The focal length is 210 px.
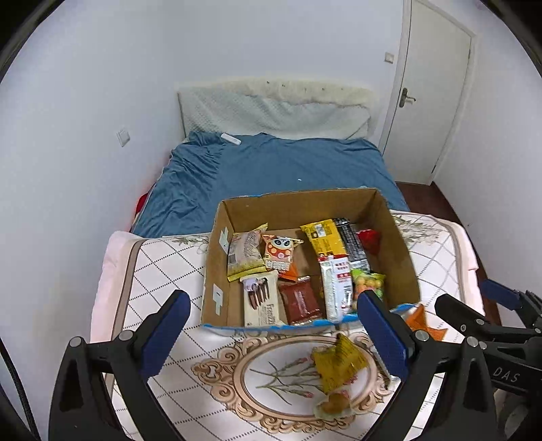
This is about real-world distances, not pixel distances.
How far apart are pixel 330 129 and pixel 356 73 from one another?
520mm

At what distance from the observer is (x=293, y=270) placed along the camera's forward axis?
39.2 cm

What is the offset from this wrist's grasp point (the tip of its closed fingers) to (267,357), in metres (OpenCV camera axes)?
(-0.009, 0.189, 0.189)

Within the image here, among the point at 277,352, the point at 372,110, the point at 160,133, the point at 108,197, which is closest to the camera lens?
the point at 277,352

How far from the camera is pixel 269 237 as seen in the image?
1.408 ft

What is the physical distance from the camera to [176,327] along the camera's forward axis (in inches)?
3.48

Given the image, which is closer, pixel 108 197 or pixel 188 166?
pixel 108 197

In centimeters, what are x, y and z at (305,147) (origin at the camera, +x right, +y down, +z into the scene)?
(22.9, -57.3, 135.7)

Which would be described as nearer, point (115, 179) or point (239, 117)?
point (115, 179)

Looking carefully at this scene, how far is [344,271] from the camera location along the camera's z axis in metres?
0.357

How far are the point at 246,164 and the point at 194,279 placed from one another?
96.3 centimetres

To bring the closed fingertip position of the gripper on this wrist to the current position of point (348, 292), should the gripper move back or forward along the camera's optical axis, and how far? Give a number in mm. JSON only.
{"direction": "forward", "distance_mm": 215}

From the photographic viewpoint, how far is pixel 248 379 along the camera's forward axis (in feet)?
0.941

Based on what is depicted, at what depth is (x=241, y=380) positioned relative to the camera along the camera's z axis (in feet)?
0.932

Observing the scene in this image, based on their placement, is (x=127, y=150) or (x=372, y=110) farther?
(x=372, y=110)

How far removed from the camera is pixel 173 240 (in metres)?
0.450

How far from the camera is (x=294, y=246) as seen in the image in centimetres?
41.6

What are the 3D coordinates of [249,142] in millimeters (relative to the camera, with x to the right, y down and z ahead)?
(-161, -607, 1362)

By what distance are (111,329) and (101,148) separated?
2.401ft

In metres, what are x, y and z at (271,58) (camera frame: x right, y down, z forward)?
(-0.006, -1.171, 1.074)

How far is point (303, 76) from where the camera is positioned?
118.1 cm

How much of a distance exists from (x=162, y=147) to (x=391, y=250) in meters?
1.339

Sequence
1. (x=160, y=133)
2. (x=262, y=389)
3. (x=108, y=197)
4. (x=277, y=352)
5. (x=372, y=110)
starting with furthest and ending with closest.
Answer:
(x=372, y=110) > (x=160, y=133) > (x=108, y=197) > (x=277, y=352) > (x=262, y=389)

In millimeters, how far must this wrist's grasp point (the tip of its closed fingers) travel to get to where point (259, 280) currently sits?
250

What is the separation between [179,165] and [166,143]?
9.09 inches

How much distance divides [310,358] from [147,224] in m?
0.911

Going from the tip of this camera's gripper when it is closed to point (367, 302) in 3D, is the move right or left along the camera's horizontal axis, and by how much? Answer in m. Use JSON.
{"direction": "right", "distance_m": 0.049}
